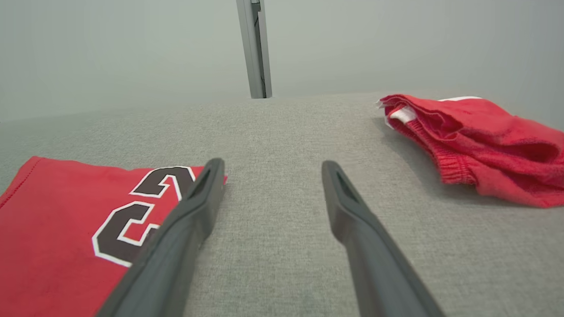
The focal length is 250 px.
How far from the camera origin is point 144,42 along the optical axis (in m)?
0.65

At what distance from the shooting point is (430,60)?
639mm

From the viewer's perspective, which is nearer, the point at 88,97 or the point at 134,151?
the point at 134,151

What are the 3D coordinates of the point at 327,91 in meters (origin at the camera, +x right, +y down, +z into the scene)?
(0.129, -0.190, 0.707)

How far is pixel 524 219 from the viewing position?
18.8cm

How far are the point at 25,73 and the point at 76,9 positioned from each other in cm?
30.6

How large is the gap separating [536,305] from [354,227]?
15.8 cm

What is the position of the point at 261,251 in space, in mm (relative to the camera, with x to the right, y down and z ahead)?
(-14, 66, 179)

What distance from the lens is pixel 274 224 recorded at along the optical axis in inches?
7.70

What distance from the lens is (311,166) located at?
24.8 cm

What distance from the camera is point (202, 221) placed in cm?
8.1

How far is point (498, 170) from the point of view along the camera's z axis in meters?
0.20

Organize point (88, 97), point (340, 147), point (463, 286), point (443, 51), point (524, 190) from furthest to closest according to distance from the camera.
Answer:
point (88, 97), point (443, 51), point (340, 147), point (524, 190), point (463, 286)

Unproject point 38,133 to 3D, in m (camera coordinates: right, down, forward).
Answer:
(-0.394, -0.040, 0.380)

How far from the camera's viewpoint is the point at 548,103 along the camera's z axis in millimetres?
673

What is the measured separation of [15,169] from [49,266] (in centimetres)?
23.5

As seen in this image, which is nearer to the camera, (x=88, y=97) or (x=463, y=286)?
(x=463, y=286)

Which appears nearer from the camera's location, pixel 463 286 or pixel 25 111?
pixel 463 286

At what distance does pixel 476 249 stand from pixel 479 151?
2.89 inches

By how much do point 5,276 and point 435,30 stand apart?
0.81 metres

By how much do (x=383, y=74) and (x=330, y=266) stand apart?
0.63 meters

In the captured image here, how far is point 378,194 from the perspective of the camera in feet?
0.70

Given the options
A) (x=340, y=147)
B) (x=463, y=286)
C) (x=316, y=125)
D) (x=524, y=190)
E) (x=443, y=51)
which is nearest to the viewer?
(x=463, y=286)
